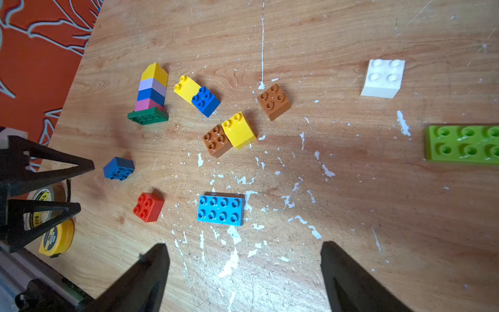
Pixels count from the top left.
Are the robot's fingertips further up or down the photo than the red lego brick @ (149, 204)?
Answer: The robot's fingertips are further down in the photo.
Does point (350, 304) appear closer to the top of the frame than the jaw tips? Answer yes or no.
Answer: No.
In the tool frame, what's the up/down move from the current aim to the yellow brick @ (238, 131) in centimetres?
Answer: In the end effector frame, the vertical misalignment between the approach axis and the yellow brick @ (238, 131) is 0.7cm up.
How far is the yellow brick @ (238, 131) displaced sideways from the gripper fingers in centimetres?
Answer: The arm's lateral step to align the jaws with the yellow brick @ (238, 131) is 1.0cm to the left.
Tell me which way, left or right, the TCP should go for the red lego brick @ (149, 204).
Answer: To reach the red lego brick @ (149, 204), the hand has to go left.
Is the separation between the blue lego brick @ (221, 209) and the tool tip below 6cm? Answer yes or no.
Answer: No.
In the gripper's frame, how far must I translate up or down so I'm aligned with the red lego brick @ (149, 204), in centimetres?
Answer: The up/down move of the end effector in its own frame that lines it up with the red lego brick @ (149, 204) is 9.1cm down.
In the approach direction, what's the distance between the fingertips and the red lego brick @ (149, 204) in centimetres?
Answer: The approach-axis offset between the TCP and the red lego brick @ (149, 204) is 13.5cm.
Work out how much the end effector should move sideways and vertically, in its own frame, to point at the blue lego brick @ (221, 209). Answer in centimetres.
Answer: The in-plane displacement from the gripper axis to the blue lego brick @ (221, 209) amounts to 3.2cm to the left and 7.7cm down.
